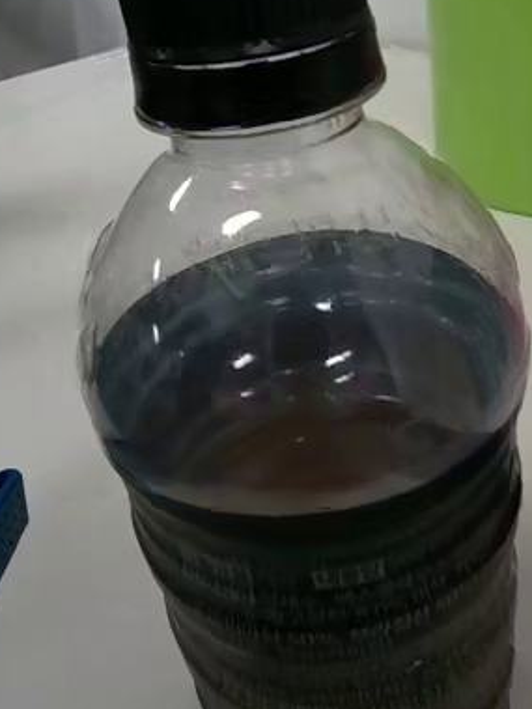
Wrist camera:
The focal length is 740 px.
1. Between point 303,517 and point 490,17, what's closest to the camera? Tell me briefly.
That's point 303,517.
2. Is point 99,122 more distant from the camera than 93 cm?
No
3. Give the depth of point 372,83 relative to the camera. Use cm. Tell me briefly.
8.4 cm.
4. Report the depth value at point 370,646. Use cm. Tell me briefly.
That's 11.0 cm.
5. Report the point-to-point distance between point 490,17 and point 370,646. Use cm. Tell me briefly.
Straight line: 30.4 cm.
6. Can you tell how far point 379,291 is from the camera? Use cm. Tell me briefly.
It's 9.0 cm away.
